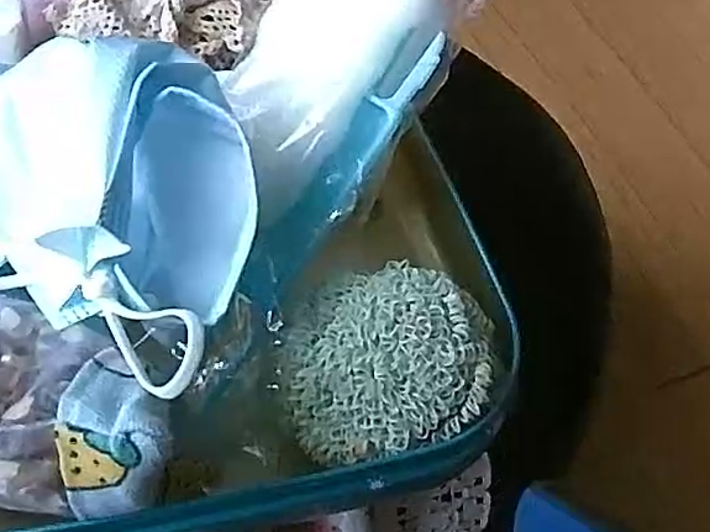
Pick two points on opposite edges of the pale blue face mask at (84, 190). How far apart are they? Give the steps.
Actual size ≈ 7.2 cm
Endpoints: (33, 301), (154, 42)
Size in the image = √((154 - 33)² + (301 - 42)²) = 286 px
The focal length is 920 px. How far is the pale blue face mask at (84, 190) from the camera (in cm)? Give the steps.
Depth = focal length × actual size / size in the image = 920 × 7.2 / 286 = 23.2 cm
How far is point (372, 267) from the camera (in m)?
0.262
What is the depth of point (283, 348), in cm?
23.9
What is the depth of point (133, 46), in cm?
22.7
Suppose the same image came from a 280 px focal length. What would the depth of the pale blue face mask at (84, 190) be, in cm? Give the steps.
Depth = focal length × actual size / size in the image = 280 × 7.2 / 286 = 7.0 cm
